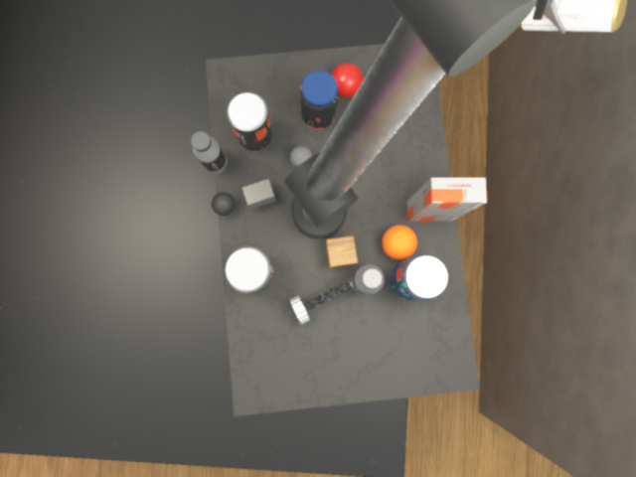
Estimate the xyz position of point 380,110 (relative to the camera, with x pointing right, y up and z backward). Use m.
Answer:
(0.059, 0.122, -0.471)

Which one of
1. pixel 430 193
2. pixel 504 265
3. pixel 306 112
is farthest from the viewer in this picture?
pixel 504 265

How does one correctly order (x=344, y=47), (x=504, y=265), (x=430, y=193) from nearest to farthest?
(x=430, y=193), (x=344, y=47), (x=504, y=265)

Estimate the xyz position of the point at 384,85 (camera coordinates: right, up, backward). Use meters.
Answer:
(0.059, 0.137, -0.443)

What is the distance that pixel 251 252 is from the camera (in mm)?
792

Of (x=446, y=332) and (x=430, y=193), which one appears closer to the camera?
(x=430, y=193)

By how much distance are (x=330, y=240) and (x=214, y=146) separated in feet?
0.83

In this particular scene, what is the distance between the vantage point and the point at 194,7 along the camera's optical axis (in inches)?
37.69

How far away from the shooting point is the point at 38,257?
89.5 cm

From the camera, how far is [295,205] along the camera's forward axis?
0.88 m

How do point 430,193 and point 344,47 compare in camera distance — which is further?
point 344,47

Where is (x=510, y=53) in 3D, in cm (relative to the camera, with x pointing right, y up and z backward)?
(56.9, 54.8, -146.1)

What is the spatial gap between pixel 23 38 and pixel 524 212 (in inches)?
47.02

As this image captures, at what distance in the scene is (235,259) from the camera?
0.79 m

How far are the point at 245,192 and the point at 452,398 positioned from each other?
1.02 meters

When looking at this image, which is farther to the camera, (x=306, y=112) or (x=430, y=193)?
(x=306, y=112)

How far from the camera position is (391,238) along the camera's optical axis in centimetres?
85.8

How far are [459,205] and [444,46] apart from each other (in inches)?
16.81

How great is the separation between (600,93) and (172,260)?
2.902 ft

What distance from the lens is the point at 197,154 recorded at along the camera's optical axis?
2.695 ft

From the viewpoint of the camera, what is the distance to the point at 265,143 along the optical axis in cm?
90.3

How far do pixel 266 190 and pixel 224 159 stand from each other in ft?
0.33

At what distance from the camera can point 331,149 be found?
579 millimetres
